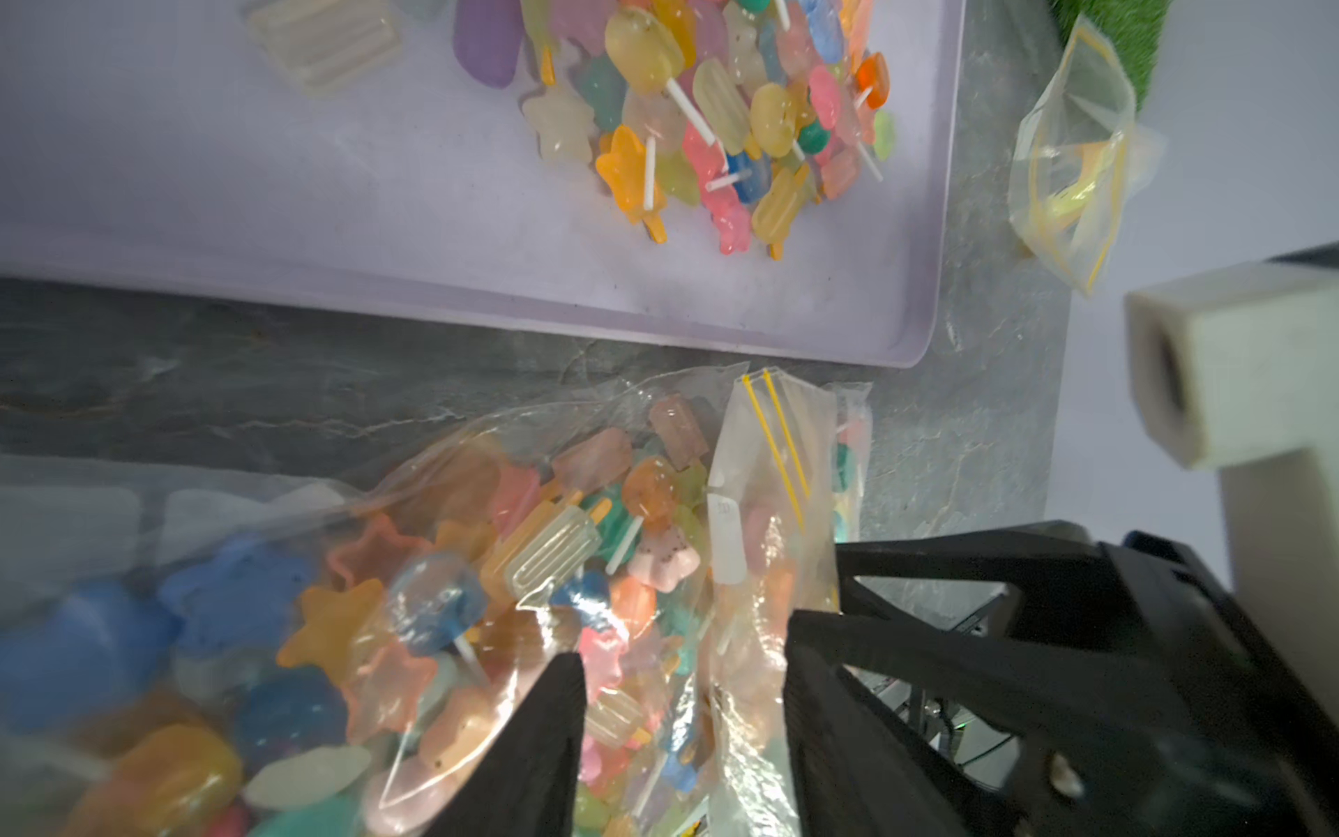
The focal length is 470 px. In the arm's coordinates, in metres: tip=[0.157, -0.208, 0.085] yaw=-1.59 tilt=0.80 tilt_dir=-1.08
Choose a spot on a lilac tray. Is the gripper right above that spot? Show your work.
Lilac tray: at (379, 199)
Where the gripper would land: (562, 594)
Error right in the image ≈ -0.034 m
Error up in the image ≈ 0.095 m
Image right, in the arm's axes = (cos(yaw), sin(yaw)) = (cos(-1.59), sin(-1.59)) = (-0.019, -1.000)
Image up, in the arm's axes = (-sin(yaw), cos(yaw)) = (1.000, -0.019)
Move = error right × image right + error up × image up = -0.034 × (-0.019, -1.000) + 0.095 × (1.000, -0.019) = (0.096, 0.032) m
Goal = tip + move = (0.157, -0.208) + (0.096, 0.032) = (0.253, -0.176) m
Length of the move = √(0.096² + 0.032²) = 0.101 m
Lined up (within 0.02 m)? 0.101 ≥ 0.02, so no
